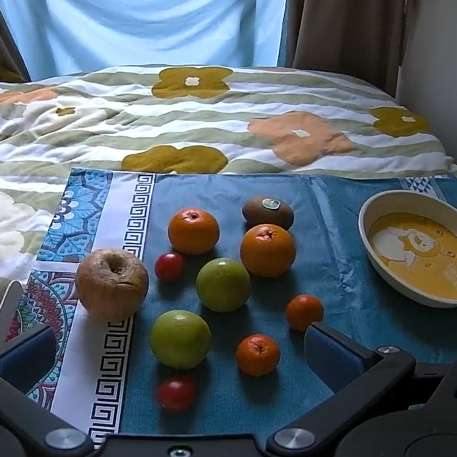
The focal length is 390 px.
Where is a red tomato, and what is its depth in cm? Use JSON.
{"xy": [176, 393], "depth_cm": 30.8}
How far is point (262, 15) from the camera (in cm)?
151.1
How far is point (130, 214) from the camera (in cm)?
51.2
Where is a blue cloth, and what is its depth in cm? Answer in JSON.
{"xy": [92, 1], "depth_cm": 144.9}
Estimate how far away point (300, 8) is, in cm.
137.8
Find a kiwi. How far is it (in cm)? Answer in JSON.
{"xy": [263, 208], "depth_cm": 45.9}
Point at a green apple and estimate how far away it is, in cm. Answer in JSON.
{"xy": [179, 339], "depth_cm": 32.5}
